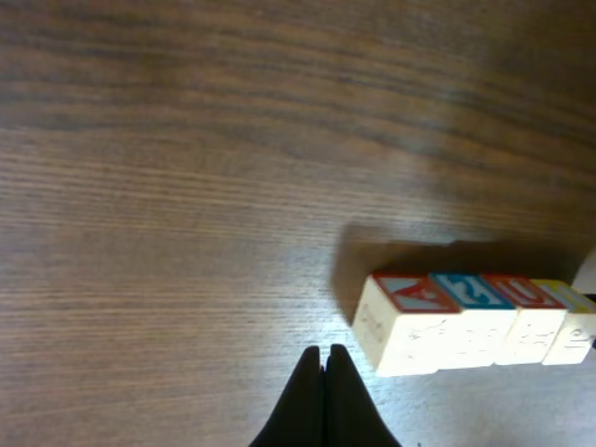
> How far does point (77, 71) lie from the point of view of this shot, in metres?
0.119 metres
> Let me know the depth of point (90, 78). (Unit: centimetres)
12.0 centimetres
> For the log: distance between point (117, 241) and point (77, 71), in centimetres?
5.4 centimetres
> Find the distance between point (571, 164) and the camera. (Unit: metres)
0.180 metres
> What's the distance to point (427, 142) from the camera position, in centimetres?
15.6 centimetres
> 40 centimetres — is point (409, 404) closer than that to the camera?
yes
